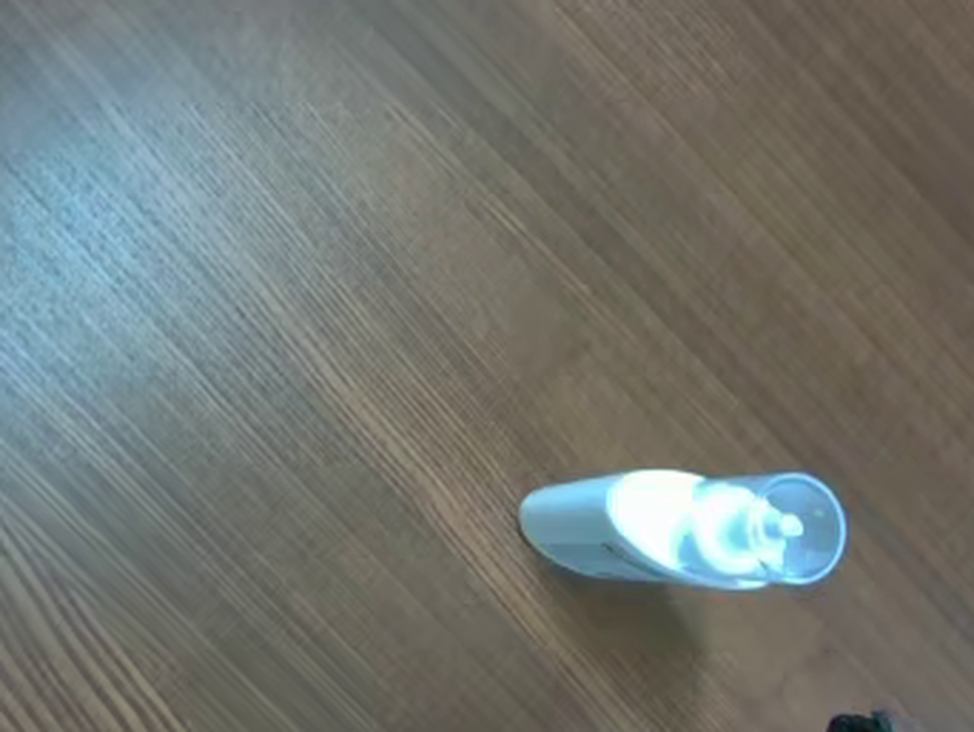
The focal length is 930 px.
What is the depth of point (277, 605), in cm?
35.3
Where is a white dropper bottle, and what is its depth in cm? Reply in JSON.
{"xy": [653, 522], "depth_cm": 28.2}
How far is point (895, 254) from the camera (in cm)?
42.3
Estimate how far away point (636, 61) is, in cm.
41.1
